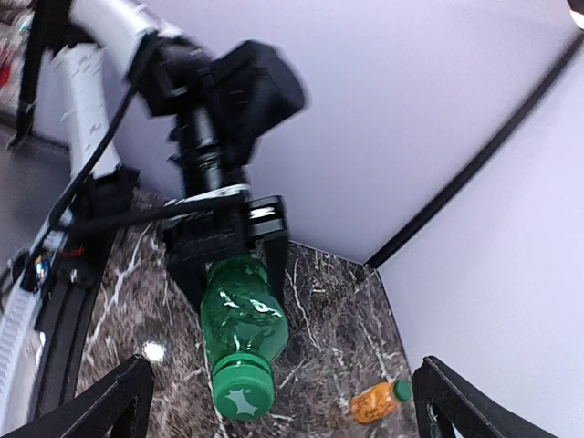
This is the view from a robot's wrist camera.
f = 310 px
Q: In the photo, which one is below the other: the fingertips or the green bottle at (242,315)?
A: the fingertips
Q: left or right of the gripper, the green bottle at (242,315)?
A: left
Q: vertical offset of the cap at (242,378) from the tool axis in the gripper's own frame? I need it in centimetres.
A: down by 3.4
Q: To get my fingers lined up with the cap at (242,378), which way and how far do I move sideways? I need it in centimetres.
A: left by 1.9
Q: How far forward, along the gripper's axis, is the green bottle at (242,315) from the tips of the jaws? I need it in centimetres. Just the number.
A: 7.2
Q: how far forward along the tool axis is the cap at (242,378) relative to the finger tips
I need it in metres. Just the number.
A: 0.024
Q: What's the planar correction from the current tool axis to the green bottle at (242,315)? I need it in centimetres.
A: left by 2.5 and down by 3.8
